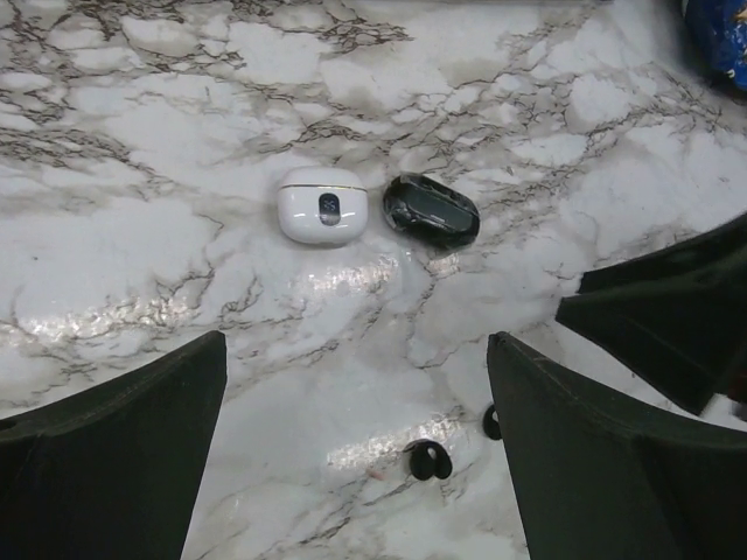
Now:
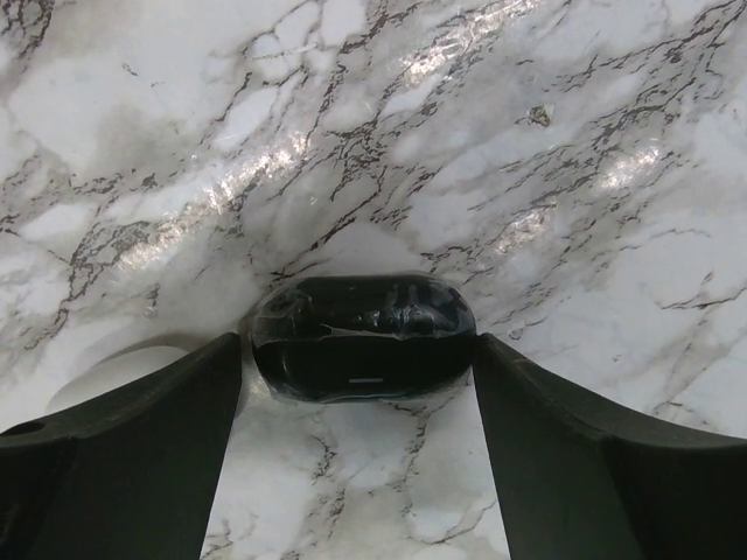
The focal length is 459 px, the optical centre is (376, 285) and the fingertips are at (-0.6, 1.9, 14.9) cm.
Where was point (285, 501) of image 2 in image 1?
[346, 301]
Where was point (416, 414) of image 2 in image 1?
[432, 276]
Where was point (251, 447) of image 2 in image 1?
[344, 258]
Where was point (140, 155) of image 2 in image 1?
[361, 106]
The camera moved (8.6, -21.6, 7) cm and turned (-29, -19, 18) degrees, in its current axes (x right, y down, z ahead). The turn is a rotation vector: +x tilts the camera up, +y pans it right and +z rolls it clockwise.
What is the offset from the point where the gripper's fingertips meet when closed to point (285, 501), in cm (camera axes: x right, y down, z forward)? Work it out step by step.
Match in image 1: (346, 301)
Lens distortion: small
With the camera's turn undone = (346, 301) rotated by (29, 19, -18) degrees = (474, 32)
Shift in y = 32 - 501 = -469 px
Pixels from centre = 32 - 285 = -253 px
Depth = (focal length * move down - pixels from centre * move ahead) / shift = (459 * (-21.6) - (-253) * 7) / (-469) = (-9914.4 - (-1771)) / (-469) = -8143.4 / (-469) = 17.4 cm
Right of the camera = (x - centre x) * depth / focal length = (285 - 376) * 17.4 / 459 = -3.4 cm
Down from the camera = (y - centre y) * depth / focal length = (501 - 285) * 17.4 / 459 = 8.2 cm
Offset = (right, down, depth) - fingertips = (-3.4, 8.2, 17.4) - (-0.6, 1.9, 14.9) = (-2.8, 6.3, 2.5) cm
If I closed now, would that point be between the fingertips? no
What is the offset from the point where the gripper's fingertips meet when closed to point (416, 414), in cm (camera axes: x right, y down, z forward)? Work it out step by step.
Match in image 1: (432, 276)
Lens distortion: small
With the camera's turn undone = (432, 276) rotated by (29, 19, -18) degrees = (574, -49)
Shift in y = -49 - 414 = -463 px
Pixels from centre = -49 - 285 = -334 px
Depth = (focal length * move down - pixels from centre * move ahead) / shift = (459 * (-21.6) - (-334) * 7) / (-463) = (-9914.4 - (-2338)) / (-463) = -7576.4 / (-463) = 16.4 cm
Right of the camera = (x - centre x) * depth / focal length = (416 - 376) * 16.4 / 459 = 1.4 cm
Down from the camera = (y - centre y) * depth / focal length = (414 - 285) * 16.4 / 459 = 4.6 cm
Offset = (right, down, depth) - fingertips = (1.4, 4.6, 16.4) - (-0.6, 1.9, 14.9) = (2.0, 2.7, 1.5) cm
If I closed now, would that point be between the fingertips? no
